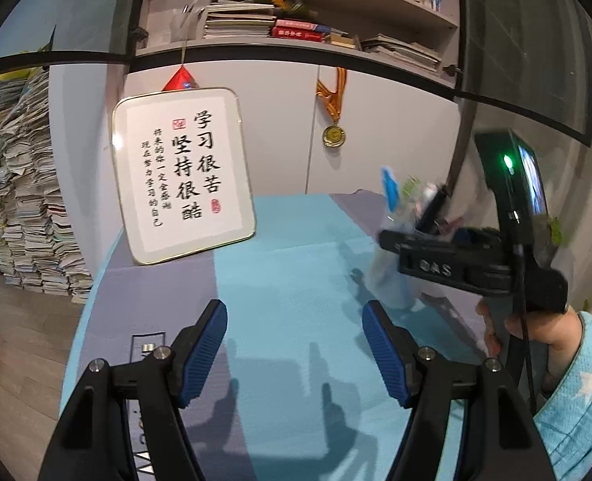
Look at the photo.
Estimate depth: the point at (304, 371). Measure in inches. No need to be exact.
~8 inches

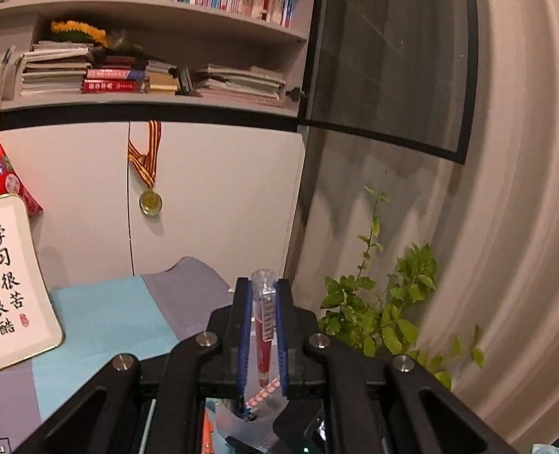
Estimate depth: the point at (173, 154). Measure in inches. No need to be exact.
~24 inches

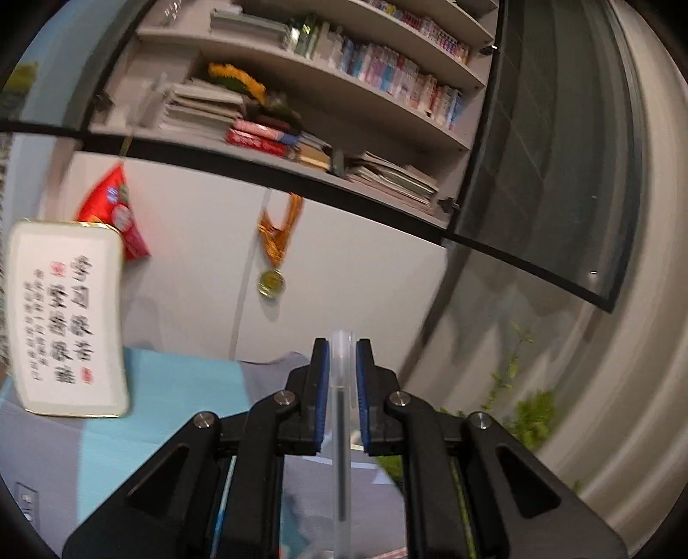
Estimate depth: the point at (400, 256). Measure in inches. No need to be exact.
~27 inches

